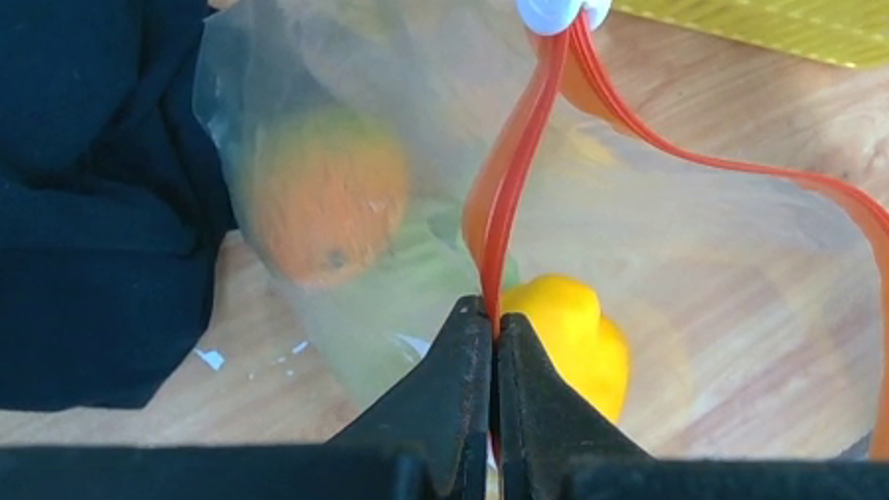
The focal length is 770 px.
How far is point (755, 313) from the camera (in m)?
0.47
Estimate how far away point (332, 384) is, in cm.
38.7
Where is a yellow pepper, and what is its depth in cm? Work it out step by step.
Location: (585, 344)
Endpoints: (532, 281), (625, 388)
Span in pixels = √((625 − 532)² + (388 − 281)²) = 142 px
True span ≈ 5.3 cm
Distance = focal length × true span / span in pixels = 770 × 5.3 / 142 = 28.7 cm
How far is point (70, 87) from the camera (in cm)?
28.4
